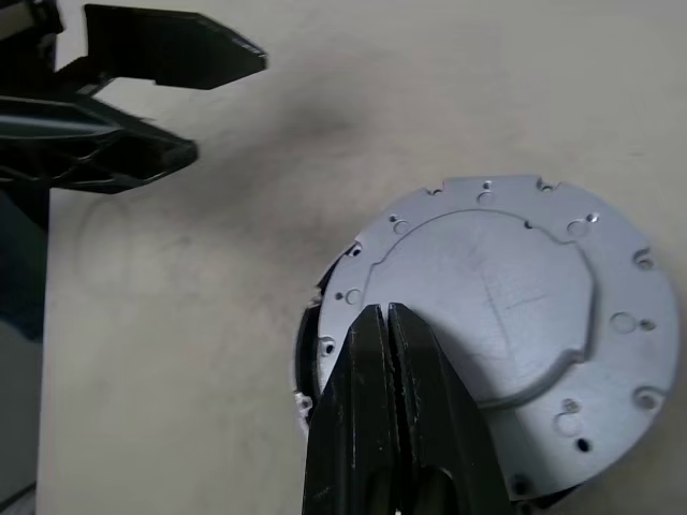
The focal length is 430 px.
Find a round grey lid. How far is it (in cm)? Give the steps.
Pixel: (540, 290)
Edge pixels: (359, 236), (659, 407)
Size in pixels = √((659 - 359)² + (407 - 236)²) = 345 px
Physical size ≈ 7.5 cm
Depth = focal length × physical size / size in pixels = 430 × 7.5 / 345 = 9.3 cm
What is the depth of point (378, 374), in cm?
7.3
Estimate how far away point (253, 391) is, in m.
0.144
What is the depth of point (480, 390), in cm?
8.5
